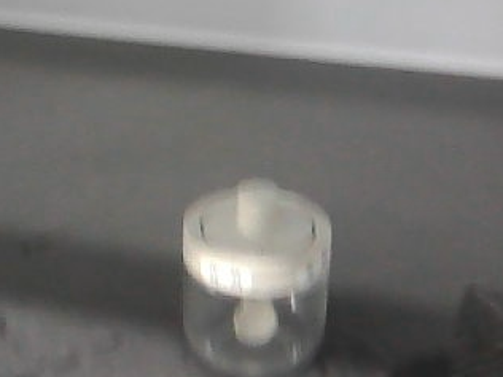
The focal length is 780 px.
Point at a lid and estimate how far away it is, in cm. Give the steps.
Location: (257, 237)
Opposite edges: (183, 239), (330, 239)
Size in the image = 330 − 183 = 147 px
Real size ≈ 7.7 cm
Depth = focal length × real size / size in the image = 780 × 7.7 / 147 = 40.9 cm
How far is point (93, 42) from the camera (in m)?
0.997
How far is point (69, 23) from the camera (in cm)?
104.2
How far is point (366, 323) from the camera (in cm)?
47.3
